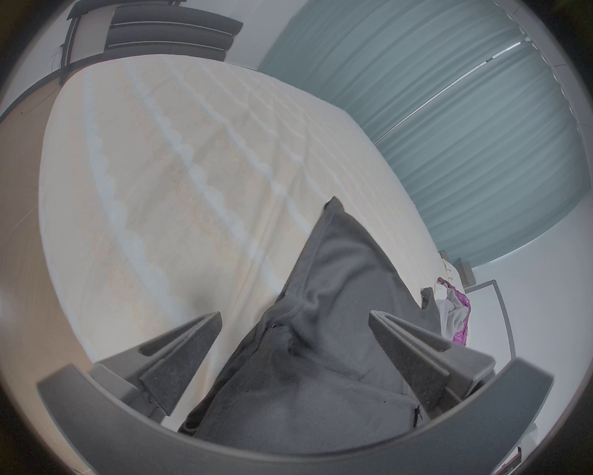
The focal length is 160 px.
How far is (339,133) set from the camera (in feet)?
1.678

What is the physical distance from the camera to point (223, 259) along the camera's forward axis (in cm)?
12.1

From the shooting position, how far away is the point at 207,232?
12.1 centimetres

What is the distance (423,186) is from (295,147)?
5.152ft

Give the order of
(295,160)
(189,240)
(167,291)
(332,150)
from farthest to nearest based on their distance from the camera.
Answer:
(332,150) > (295,160) > (189,240) > (167,291)

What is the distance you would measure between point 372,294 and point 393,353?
0.180 meters

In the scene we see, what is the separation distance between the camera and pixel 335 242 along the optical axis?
21.2cm

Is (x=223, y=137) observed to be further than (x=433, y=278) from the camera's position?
No

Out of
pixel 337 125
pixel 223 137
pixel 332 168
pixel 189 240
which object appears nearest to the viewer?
pixel 189 240

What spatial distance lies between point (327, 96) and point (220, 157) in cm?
180.0

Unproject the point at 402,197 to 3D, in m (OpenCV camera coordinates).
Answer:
(0.596, -0.225, 0.792)

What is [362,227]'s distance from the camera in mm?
255

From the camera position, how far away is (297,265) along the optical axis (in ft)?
0.537

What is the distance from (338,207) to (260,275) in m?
0.164

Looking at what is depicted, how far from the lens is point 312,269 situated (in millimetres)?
172

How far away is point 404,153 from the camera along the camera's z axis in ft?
3.925

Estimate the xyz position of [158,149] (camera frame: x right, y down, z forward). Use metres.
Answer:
(-0.131, -0.083, 0.111)

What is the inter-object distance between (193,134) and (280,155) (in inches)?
4.78

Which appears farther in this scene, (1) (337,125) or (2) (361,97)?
(2) (361,97)

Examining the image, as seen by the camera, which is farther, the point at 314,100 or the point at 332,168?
the point at 314,100

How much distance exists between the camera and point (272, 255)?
0.151 meters

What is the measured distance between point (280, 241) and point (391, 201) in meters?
0.557

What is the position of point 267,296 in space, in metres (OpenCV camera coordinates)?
(-0.025, 0.051, 0.132)
